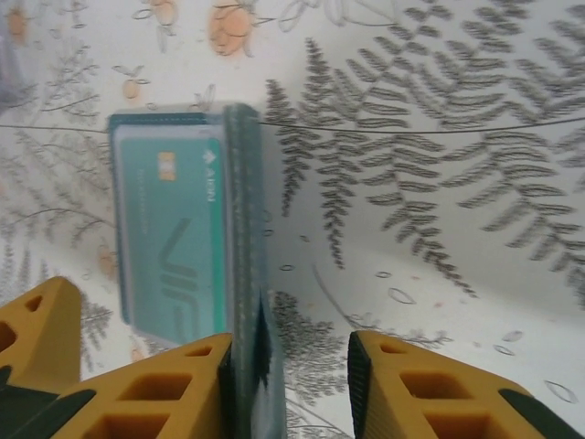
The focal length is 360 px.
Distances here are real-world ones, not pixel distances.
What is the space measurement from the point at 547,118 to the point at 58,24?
0.682 ft

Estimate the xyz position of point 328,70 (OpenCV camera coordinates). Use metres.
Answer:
(0.012, -0.048, 0.118)

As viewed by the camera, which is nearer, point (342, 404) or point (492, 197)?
point (492, 197)

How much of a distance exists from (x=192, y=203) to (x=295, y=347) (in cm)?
7.1

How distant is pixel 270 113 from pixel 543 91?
0.083 meters

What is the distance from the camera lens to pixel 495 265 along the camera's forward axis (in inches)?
4.19

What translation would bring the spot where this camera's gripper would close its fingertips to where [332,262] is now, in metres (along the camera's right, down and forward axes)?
(0.013, -0.018, 0.038)

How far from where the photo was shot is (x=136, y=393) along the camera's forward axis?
0.219ft

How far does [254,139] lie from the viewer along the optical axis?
0.132 m

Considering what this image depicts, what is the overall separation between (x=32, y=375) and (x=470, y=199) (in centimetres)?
14.2

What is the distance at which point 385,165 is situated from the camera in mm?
116

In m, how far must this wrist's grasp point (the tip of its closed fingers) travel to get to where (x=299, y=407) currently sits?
0.074

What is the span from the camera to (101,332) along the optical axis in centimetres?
20.9

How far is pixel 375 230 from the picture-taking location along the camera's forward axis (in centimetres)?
12.1

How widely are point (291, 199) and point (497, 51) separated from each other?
0.254 feet

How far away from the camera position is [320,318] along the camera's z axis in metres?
0.138

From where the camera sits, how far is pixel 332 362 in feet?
0.459

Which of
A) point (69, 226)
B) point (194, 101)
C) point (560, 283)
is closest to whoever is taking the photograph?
point (560, 283)

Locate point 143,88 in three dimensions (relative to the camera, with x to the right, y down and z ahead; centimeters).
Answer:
(-6.5, -5.7, 15.6)

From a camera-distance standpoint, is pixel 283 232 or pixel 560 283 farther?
pixel 283 232

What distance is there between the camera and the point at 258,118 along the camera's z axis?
13.3cm

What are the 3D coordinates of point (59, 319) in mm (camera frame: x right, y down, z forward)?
(-82, 35, 125)

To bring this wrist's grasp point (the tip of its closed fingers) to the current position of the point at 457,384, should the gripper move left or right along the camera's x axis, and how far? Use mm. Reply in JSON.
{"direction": "right", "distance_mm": 30}

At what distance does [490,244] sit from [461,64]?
0.052m

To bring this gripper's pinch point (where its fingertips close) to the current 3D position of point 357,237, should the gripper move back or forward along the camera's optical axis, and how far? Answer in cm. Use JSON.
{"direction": "forward", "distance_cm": 3.1}

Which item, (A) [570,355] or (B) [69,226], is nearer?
(A) [570,355]

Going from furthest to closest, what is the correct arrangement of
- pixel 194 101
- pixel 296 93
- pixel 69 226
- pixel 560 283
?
pixel 69 226, pixel 194 101, pixel 296 93, pixel 560 283
